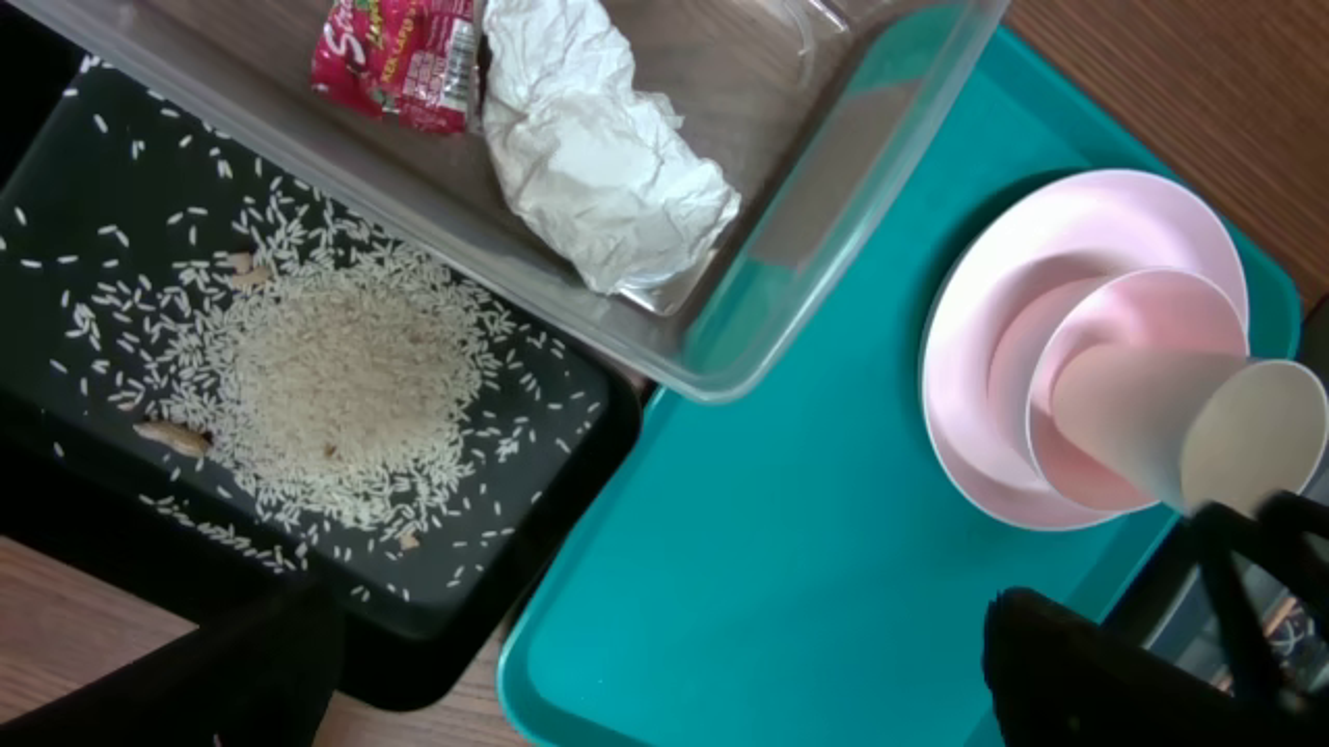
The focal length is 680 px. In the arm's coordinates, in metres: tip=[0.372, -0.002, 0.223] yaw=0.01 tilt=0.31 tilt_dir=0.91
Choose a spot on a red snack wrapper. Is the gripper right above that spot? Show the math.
Red snack wrapper: at (395, 54)
Where the gripper would land: (571, 345)
Error right in the image ≈ -0.066 m
Error up in the image ≈ 0.118 m
Image right, in the arm's axes = (cos(yaw), sin(yaw)) = (cos(0.01), sin(0.01)) = (1.000, 0.010)
Image up, in the arm's axes = (-sin(yaw), cos(yaw)) = (-0.010, 1.000)
Move = error right × image right + error up × image up = -0.066 × (1.000, 0.010) + 0.118 × (-0.010, 1.000) = (-0.067, 0.117) m
Goal = tip + move = (0.372, -0.002) + (-0.067, 0.117) = (0.305, 0.115) m
Distance to move = √((-0.067)² + 0.117²) = 0.135 m
Lined up (within 0.02 m)? 0.135 ≥ 0.02, so no
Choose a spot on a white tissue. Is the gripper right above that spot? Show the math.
White tissue: at (630, 204)
Where the gripper would land: (571, 345)
Error right in the image ≈ 0.021 m
Error up in the image ≈ 0.062 m
Image right, in the arm's axes = (cos(yaw), sin(yaw)) = (cos(0.01), sin(0.01)) = (1.000, 0.010)
Image up, in the arm's axes = (-sin(yaw), cos(yaw)) = (-0.010, 1.000)
Move = error right × image right + error up × image up = 0.021 × (1.000, 0.010) + 0.062 × (-0.010, 1.000) = (0.020, 0.062) m
Goal = tip + move = (0.372, -0.002) + (0.020, 0.062) = (0.392, 0.060) m
Distance to move = √(0.020² + 0.062²) = 0.065 m
Lined up (within 0.02 m)? 0.065 ≥ 0.02, so no
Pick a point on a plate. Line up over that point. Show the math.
Plate: at (1114, 220)
Where the gripper would land: (571, 345)
Error right in the image ≈ 0.265 m
Error up in the image ≈ 0.058 m
Image right, in the arm's axes = (cos(yaw), sin(yaw)) = (cos(0.01), sin(0.01)) = (1.000, 0.010)
Image up, in the arm's axes = (-sin(yaw), cos(yaw)) = (-0.010, 1.000)
Move = error right × image right + error up × image up = 0.265 × (1.000, 0.010) + 0.058 × (-0.010, 1.000) = (0.264, 0.061) m
Goal = tip + move = (0.372, -0.002) + (0.264, 0.061) = (0.636, 0.059) m
Distance to move = √(0.264² + 0.061²) = 0.271 m
Lined up before the move (within 0.02 m)? 0.271 ≥ 0.02, so no
